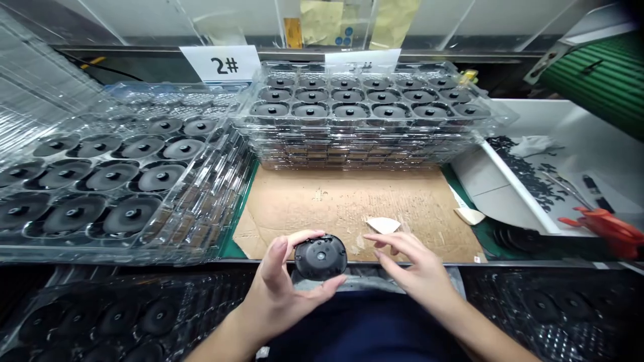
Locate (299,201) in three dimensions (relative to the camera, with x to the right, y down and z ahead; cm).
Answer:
(-4.6, 6.6, 37.0)

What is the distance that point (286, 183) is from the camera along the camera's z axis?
0.399 m

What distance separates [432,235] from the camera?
0.331 meters

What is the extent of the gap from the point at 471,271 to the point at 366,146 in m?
0.544

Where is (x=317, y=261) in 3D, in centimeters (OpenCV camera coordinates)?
(-0.2, 12.2, 17.6)

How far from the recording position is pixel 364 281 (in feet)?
0.997

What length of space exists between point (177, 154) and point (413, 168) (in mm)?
517

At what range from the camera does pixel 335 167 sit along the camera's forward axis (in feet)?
1.387

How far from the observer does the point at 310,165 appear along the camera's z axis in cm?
40.8

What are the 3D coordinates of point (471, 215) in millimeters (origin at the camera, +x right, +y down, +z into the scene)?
(338, 102, 345)

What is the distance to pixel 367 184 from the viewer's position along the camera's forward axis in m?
0.398

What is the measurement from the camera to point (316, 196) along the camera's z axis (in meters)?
0.377

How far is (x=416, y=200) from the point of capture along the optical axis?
0.374 metres

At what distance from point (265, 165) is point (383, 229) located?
1.125 feet

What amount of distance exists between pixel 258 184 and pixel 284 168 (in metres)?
0.086

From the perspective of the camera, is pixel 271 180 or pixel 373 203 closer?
pixel 373 203

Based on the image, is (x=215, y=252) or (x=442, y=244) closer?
(x=215, y=252)

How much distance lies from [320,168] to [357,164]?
0.329 ft

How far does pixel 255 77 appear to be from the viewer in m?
0.351

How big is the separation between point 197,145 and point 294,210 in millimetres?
249
